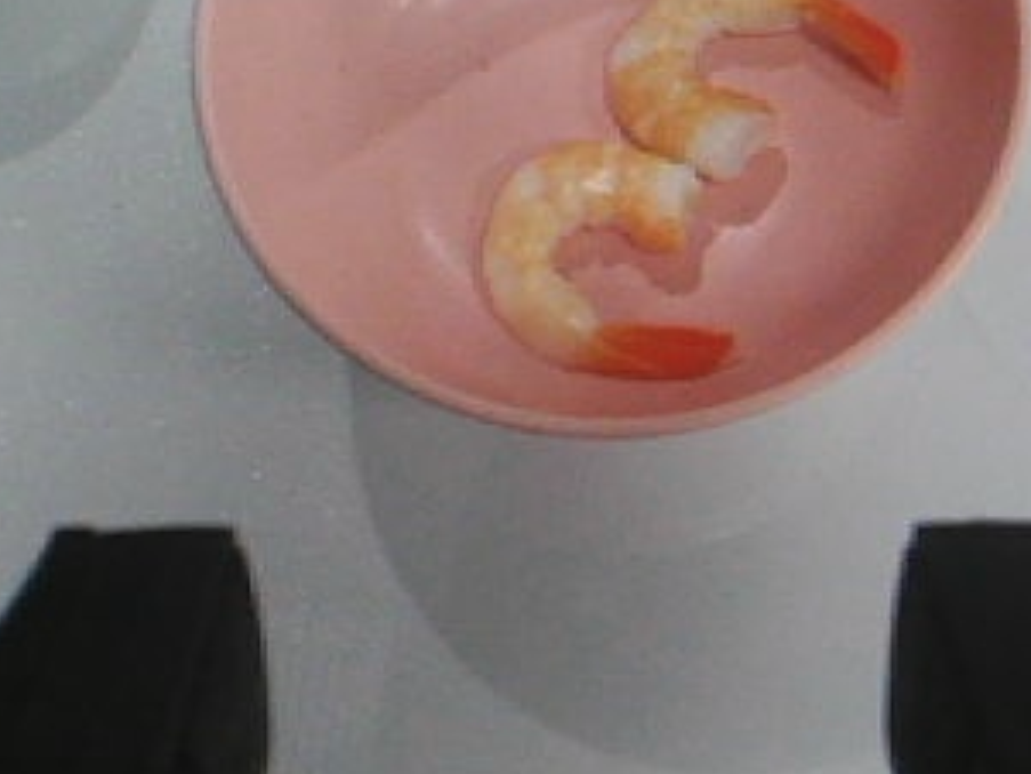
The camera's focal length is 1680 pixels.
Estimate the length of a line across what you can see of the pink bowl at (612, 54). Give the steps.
Actual span ≈ 13.4 cm
Edge pixels: (196, 54), (1029, 54)
Span in the image = 1029 - 196 = 833 px
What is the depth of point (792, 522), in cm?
30.5
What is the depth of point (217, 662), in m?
0.096
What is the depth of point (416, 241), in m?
0.311
